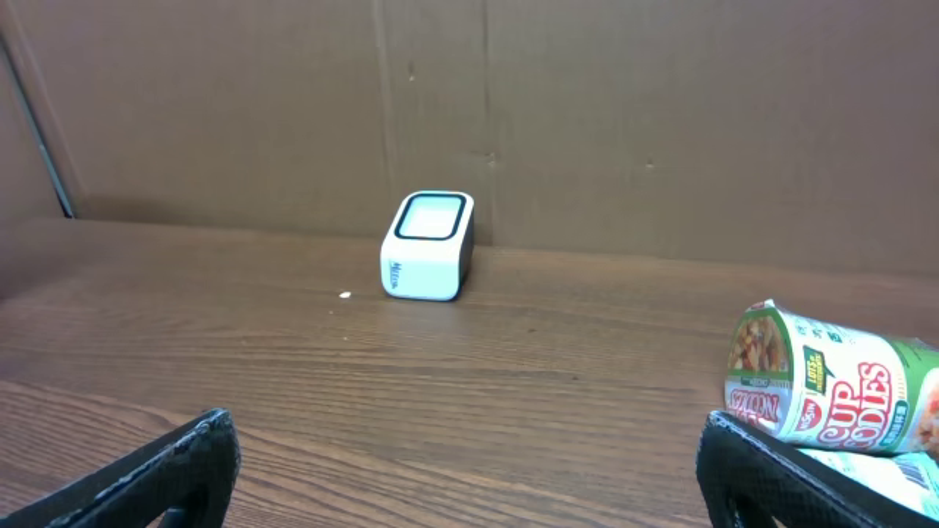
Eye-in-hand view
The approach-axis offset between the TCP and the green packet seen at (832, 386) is 149 mm.
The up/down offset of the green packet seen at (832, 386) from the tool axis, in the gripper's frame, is 108 mm down.
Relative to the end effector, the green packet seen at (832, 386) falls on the right.
